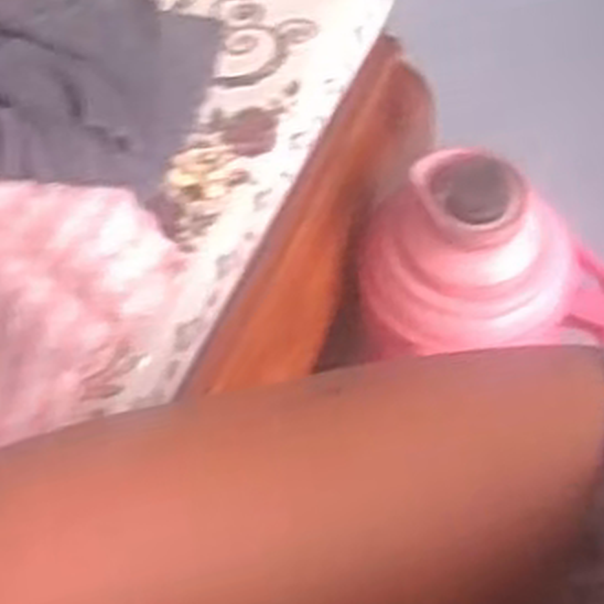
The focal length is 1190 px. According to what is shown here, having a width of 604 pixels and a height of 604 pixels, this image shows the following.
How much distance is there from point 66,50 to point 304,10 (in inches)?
5.40

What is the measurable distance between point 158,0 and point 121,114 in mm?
102

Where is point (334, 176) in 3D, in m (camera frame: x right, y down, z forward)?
(0.022, -0.087, 0.826)

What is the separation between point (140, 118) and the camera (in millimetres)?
602

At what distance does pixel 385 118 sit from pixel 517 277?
0.557 feet

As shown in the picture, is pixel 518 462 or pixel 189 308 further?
pixel 189 308

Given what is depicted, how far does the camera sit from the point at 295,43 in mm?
643

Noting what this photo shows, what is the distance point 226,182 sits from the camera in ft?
1.945

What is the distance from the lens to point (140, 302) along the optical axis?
1.823ft

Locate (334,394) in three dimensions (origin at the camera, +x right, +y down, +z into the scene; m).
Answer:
(0.009, 0.027, 0.352)

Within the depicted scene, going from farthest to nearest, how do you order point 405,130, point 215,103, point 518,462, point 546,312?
point 405,130, point 546,312, point 215,103, point 518,462

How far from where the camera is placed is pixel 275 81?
632mm

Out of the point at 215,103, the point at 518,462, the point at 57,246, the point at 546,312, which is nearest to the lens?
the point at 518,462

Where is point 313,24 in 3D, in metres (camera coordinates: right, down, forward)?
(0.006, -0.153, 0.645)

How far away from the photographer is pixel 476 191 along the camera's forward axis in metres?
0.763

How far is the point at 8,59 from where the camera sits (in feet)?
1.936

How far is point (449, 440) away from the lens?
34.9cm

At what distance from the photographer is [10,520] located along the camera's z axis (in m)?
0.303

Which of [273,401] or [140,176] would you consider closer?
[273,401]

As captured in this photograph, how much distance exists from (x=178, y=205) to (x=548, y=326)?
12.83 inches

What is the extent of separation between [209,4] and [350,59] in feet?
0.280

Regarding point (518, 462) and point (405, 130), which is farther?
point (405, 130)

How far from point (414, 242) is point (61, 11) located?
29.0cm
